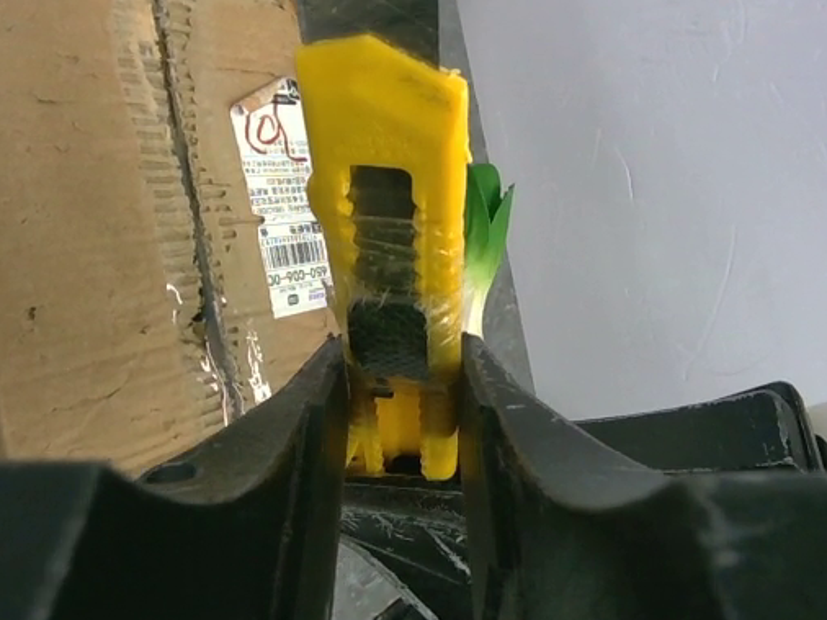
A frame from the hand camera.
Q1. To drag the box near (77, 310) toward the centre of the photo, which way should it be pulled, left or right?
A1. right

Q2. Splitting the photo down the middle, which half would be safe to throw away if the part of the box near (77, 310) is needed, left or right?
A2. right

